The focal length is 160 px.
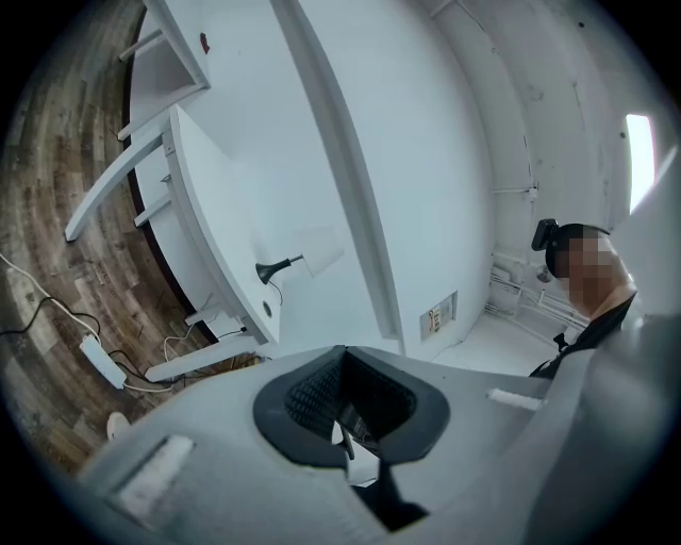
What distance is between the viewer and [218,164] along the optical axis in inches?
19.59

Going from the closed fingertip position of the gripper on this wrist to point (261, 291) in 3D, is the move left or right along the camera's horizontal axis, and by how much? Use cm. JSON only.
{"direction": "left", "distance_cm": 30.6}

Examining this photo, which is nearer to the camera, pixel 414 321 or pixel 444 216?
pixel 444 216

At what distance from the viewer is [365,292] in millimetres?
1228

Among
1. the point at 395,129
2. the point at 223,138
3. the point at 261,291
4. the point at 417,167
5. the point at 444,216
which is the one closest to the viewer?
the point at 261,291

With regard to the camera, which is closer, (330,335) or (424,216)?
(424,216)

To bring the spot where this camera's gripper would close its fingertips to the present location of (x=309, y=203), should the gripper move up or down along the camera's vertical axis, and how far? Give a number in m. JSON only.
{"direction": "up", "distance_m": 0.440}

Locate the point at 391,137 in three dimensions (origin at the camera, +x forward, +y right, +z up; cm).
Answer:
(83.1, 30.3, 81.9)

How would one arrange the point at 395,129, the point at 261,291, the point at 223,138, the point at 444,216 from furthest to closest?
the point at 444,216, the point at 395,129, the point at 223,138, the point at 261,291

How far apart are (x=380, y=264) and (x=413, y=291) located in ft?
1.162

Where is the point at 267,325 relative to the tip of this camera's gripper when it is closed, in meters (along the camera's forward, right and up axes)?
(0.363, -0.248, -0.130)

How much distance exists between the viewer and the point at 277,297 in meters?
0.710

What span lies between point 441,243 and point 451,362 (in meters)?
1.527

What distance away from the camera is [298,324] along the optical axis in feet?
3.688

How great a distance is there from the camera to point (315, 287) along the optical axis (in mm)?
1087

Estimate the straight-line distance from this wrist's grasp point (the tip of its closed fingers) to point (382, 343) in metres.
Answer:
1.551

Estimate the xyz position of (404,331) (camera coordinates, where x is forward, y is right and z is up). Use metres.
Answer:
(1.333, 0.553, -0.570)

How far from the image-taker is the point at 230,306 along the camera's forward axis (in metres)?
0.438

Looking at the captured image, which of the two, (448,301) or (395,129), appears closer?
(395,129)

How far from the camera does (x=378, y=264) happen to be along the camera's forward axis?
1.199 metres

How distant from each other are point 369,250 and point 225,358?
1022 mm

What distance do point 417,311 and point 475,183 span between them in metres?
1.357

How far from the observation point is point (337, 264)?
43.06 inches

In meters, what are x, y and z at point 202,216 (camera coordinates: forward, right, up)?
(0.317, -0.348, 0.128)

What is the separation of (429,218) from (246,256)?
1188mm

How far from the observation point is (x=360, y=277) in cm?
117.6

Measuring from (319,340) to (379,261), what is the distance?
30.70 inches
